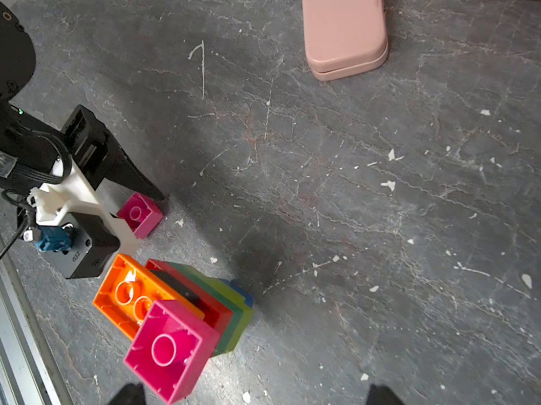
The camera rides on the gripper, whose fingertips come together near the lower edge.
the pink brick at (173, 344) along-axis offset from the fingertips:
5 centimeters
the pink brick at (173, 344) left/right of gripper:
left
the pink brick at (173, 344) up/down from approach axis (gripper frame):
down 4 centimeters
